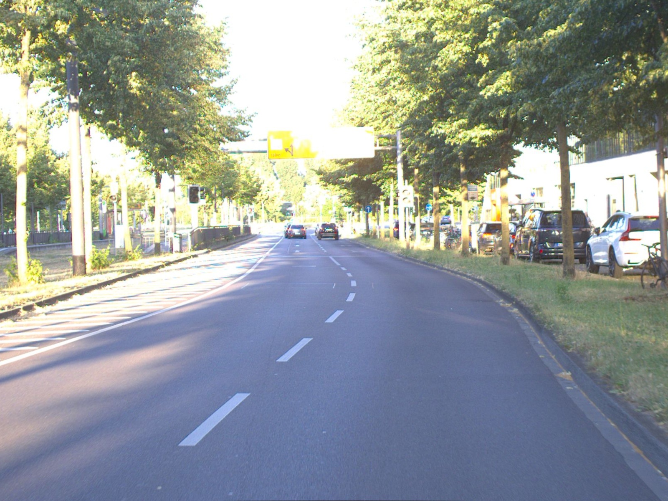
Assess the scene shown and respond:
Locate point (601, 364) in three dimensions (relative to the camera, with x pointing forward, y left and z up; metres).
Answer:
(13.20, -2.47, -1.04)

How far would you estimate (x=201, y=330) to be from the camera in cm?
1896

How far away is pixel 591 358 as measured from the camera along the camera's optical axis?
45.2 ft

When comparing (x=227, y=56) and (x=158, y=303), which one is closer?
(x=158, y=303)

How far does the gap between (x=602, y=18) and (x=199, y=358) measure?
10195mm

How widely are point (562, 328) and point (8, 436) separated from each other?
30.4 ft

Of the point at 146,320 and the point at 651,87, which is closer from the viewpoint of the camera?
the point at 146,320

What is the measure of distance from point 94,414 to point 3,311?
10810 millimetres

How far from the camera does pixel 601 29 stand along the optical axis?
23.1m

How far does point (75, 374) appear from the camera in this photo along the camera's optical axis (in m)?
13.7

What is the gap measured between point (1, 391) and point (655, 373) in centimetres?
553

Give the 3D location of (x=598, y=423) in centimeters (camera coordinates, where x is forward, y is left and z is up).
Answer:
(1050, -194, -126)

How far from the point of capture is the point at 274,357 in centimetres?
1538

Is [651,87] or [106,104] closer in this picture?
[651,87]

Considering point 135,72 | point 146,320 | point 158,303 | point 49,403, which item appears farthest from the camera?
point 135,72

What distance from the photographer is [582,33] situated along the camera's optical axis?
21.9m

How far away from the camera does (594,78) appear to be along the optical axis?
25.0 meters

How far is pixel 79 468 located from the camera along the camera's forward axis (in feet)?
28.3

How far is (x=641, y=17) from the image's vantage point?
22174 mm

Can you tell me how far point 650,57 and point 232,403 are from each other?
44.2 ft

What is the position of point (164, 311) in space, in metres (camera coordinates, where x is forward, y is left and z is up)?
(22.63, 2.67, -0.96)

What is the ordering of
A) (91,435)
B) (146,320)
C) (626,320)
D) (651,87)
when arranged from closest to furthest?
(91,435) < (626,320) < (146,320) < (651,87)

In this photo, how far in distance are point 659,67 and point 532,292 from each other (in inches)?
264
